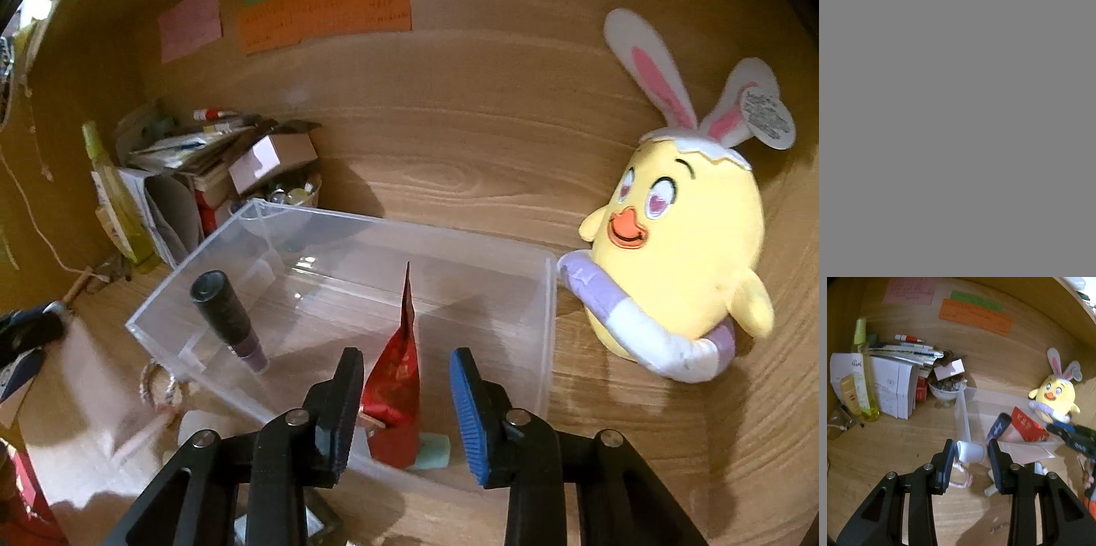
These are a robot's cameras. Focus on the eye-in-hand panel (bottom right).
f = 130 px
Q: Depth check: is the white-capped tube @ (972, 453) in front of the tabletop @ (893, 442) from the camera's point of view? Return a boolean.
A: True
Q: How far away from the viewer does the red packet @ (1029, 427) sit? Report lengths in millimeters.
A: Around 286 millimeters
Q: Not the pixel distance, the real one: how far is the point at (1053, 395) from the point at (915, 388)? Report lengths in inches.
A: Around 16.4 inches
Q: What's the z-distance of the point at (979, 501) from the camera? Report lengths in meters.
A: Around 0.178 meters
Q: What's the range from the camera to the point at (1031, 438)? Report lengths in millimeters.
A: Around 274 millimeters
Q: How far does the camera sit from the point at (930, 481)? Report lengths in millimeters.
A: Around 71 millimeters
